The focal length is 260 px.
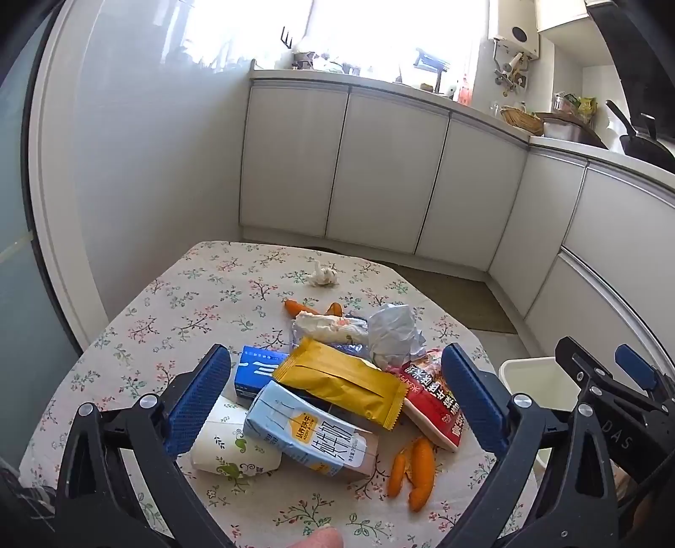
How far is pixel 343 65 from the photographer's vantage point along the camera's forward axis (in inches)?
46.33

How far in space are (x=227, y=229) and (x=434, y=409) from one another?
99.7 centimetres

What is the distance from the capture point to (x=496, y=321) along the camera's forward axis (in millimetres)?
917

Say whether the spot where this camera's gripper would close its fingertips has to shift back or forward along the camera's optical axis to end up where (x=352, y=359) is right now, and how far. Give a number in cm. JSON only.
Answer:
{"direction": "forward", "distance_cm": 13.5}

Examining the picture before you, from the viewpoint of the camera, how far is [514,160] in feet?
2.77

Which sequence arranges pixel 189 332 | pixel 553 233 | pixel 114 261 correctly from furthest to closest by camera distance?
pixel 553 233
pixel 114 261
pixel 189 332

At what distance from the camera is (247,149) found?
93.0 centimetres

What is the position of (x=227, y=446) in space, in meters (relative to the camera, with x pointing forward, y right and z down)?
(0.173, -0.094, 0.147)

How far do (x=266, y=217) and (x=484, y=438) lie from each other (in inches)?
44.09

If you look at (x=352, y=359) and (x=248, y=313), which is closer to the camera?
(x=352, y=359)

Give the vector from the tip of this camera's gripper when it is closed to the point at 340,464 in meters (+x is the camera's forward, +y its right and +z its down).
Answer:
(0.044, 0.003, 0.122)

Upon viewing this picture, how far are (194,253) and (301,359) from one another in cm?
38.6

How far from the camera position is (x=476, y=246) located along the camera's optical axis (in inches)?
41.95

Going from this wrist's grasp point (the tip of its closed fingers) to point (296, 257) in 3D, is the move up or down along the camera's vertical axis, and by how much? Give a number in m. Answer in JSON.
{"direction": "up", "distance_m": 0.072}

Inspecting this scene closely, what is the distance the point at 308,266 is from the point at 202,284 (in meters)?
0.20

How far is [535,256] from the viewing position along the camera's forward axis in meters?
0.77

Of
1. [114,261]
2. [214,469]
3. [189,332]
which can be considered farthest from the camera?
[114,261]

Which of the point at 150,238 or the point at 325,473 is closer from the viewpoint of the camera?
the point at 325,473

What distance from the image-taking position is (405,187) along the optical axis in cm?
97.0

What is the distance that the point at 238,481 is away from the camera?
171 millimetres

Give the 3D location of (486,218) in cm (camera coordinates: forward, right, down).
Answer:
(99.3, 65.7, -25.0)

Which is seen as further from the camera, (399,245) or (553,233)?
(399,245)

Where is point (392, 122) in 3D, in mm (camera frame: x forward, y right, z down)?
(844, 206, -577)

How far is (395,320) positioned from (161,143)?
0.65 meters

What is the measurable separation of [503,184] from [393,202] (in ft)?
1.67

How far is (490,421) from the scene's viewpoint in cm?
6.3

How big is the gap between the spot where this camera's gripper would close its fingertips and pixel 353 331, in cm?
17.8
